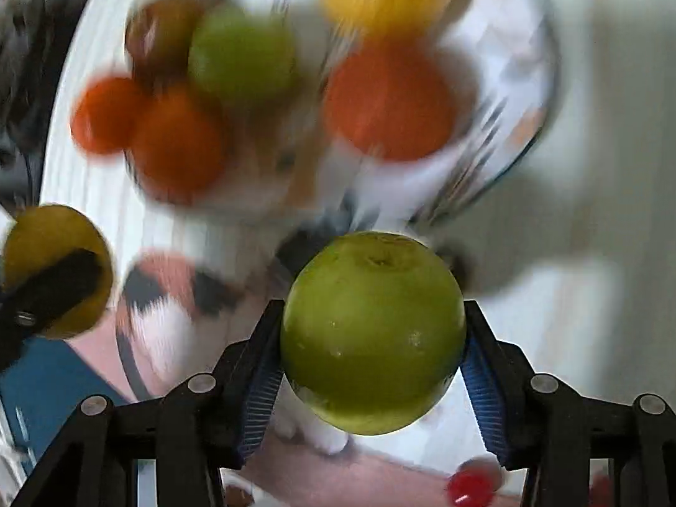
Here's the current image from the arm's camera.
required jaw opening for the smooth green round fruit at [372, 331]	4.9 cm
camera-to-smooth green round fruit at [372, 331] distance	8.7 cm
